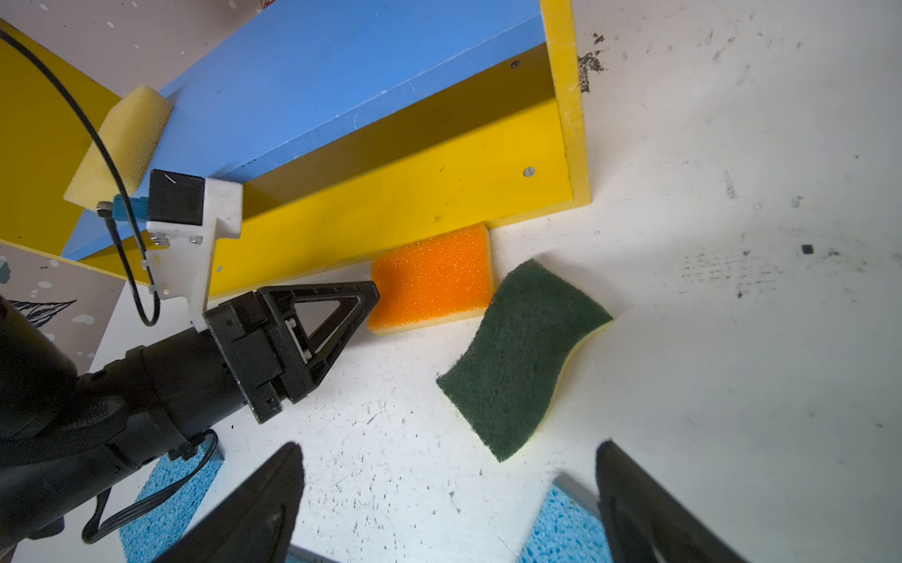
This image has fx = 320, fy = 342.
<question>Please estimate the real-world length of the green sponge at pixel (499,384), taking its longest visible dimension.</question>
<answer>It comes to about 4.3 inches.</answer>
<question>Any idea how wide the green sponge at pixel (499,384) is?</question>
<answer>Best guess: 2.4 inches.</answer>
<question>Could you estimate how far the green sponge at pixel (499,384) is from the camera?</question>
<answer>Somewhere near 8.2 inches.</answer>
